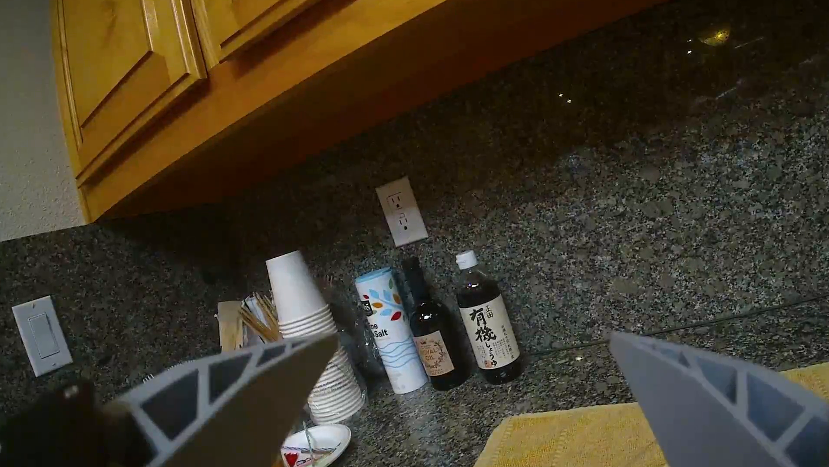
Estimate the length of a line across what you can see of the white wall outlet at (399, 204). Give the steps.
True span ~ 11.0 cm
Endpoints: (391, 182), (412, 241)
Span in pixels = sqrt((412 - 391)**2 + (241 - 182)**2) = 63 px
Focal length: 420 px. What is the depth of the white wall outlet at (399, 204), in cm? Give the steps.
Distance = focal length * true span / span in pixels = 420 * 11.0 / 63 = 73.3 cm
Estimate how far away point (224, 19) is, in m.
0.429
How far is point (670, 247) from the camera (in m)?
0.595
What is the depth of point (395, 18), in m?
0.384
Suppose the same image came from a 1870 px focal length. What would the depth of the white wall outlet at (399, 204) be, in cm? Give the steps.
Distance = focal length * true span / span in pixels = 1870 * 11.0 / 63 = 326.5 cm
